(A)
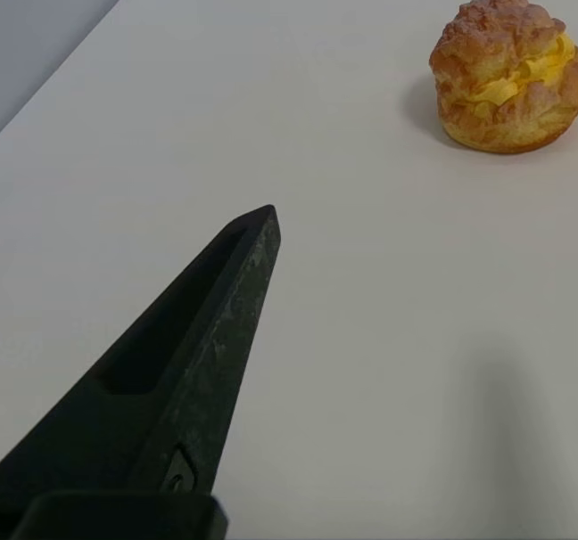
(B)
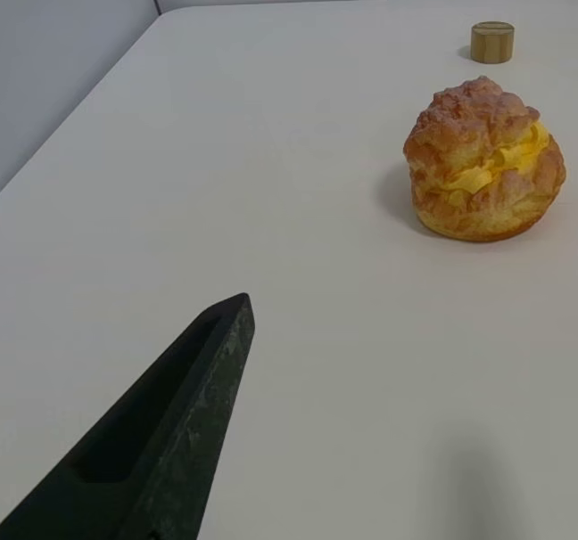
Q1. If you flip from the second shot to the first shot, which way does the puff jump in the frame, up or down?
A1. up

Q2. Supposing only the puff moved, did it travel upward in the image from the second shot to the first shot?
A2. yes

